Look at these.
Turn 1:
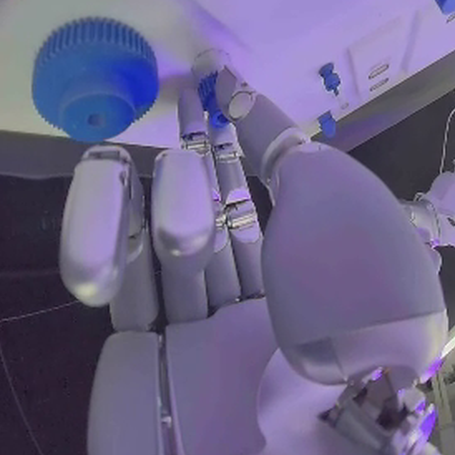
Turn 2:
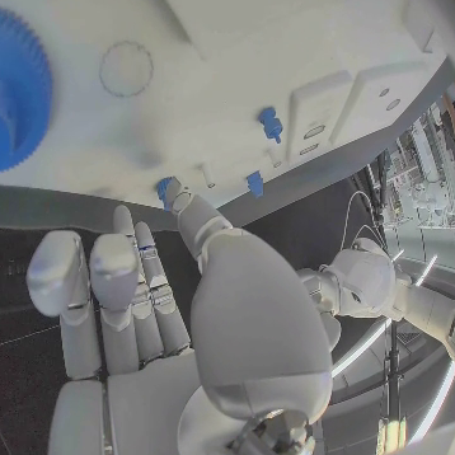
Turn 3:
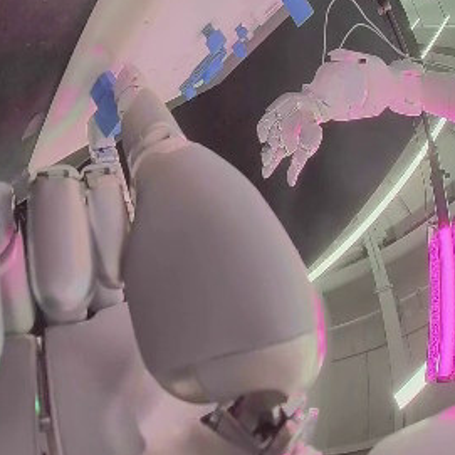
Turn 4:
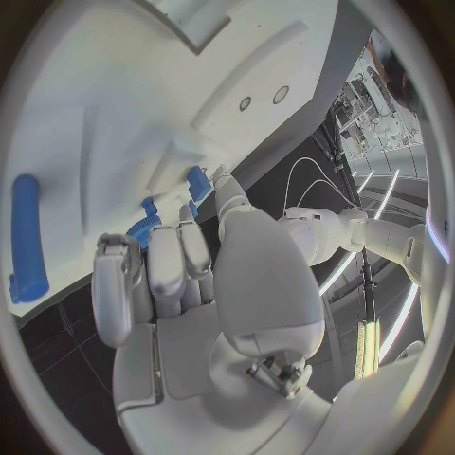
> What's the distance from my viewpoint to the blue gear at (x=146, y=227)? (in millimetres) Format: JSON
{"estimate_mm": 161}
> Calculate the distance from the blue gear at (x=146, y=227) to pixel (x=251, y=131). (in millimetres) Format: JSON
{"estimate_mm": 174}
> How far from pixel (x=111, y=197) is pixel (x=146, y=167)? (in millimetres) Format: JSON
{"estimate_mm": 38}
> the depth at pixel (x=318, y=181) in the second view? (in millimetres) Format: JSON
{"estimate_mm": 467}
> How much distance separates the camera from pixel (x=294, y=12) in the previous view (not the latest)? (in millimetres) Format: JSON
{"estimate_mm": 138}
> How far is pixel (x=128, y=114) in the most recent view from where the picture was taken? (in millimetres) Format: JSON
{"estimate_mm": 48}
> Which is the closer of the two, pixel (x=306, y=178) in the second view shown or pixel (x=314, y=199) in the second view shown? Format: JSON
{"estimate": "pixel (x=306, y=178) in the second view shown"}
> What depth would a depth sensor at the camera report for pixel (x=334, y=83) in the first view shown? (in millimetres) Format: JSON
{"estimate_mm": 147}
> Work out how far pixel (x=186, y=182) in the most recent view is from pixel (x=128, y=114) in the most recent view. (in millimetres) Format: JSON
{"estimate_mm": 103}
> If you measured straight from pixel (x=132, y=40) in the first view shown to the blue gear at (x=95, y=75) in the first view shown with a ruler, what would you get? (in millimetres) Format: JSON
{"estimate_mm": 19}
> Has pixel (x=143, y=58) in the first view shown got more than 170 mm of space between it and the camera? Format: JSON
{"estimate": false}
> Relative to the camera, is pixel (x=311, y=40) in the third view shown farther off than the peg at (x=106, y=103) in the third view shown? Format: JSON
{"estimate": true}
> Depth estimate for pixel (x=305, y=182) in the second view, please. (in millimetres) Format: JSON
{"estimate_mm": 414}
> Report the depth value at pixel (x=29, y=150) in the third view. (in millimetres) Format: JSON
{"estimate_mm": 102}
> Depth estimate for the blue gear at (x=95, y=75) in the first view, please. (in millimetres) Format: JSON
{"estimate_mm": 75}
